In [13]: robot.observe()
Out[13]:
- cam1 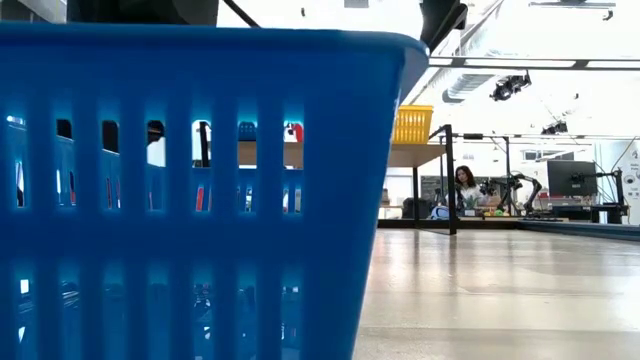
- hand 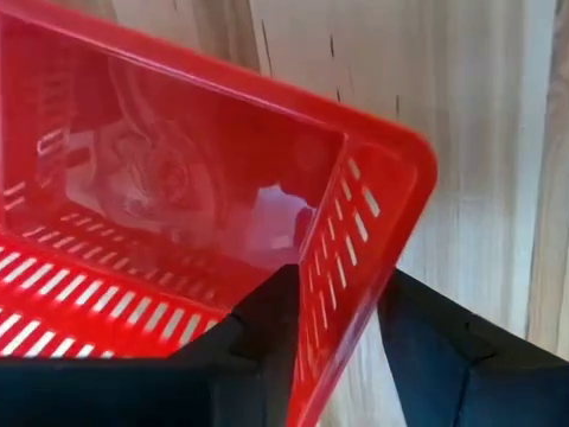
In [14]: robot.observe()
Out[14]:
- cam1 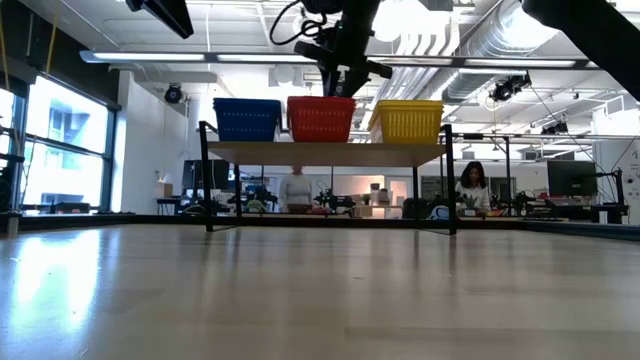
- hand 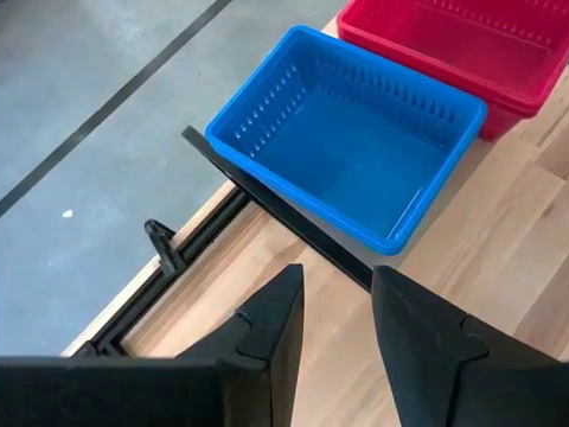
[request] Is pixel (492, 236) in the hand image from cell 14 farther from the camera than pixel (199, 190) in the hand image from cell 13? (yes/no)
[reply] yes
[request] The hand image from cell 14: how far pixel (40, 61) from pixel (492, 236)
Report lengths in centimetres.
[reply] around 233.0 centimetres
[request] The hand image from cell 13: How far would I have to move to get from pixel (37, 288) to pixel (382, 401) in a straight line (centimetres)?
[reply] around 15.8 centimetres
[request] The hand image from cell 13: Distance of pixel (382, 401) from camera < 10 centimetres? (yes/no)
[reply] no
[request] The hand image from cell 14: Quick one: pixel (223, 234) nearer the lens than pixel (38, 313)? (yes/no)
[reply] yes
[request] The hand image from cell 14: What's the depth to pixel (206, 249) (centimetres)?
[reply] around 48.6 centimetres
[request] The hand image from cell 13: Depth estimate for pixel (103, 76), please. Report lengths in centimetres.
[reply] around 13.5 centimetres
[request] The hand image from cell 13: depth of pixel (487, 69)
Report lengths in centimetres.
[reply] around 12.2 centimetres
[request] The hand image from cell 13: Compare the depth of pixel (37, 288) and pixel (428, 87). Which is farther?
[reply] pixel (37, 288)
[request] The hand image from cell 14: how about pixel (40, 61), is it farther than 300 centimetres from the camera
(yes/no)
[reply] no
